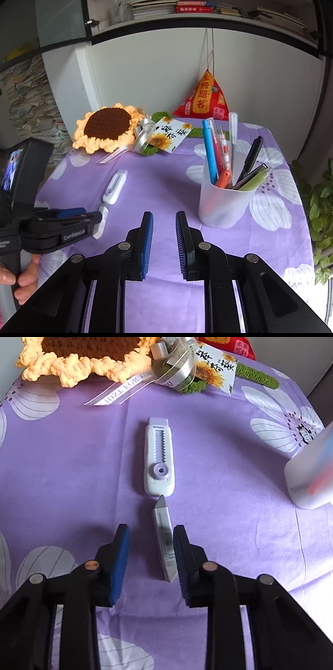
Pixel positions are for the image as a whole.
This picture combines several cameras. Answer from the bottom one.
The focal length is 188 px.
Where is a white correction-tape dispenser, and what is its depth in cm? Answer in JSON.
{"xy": [159, 462], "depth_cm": 15.3}
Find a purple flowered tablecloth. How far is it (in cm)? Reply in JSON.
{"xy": [62, 473], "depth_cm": 15.2}
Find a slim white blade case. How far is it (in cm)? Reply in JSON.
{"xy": [165, 542], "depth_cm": 12.7}
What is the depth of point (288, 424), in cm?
23.2
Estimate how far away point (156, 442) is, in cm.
16.1
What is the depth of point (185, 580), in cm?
7.6
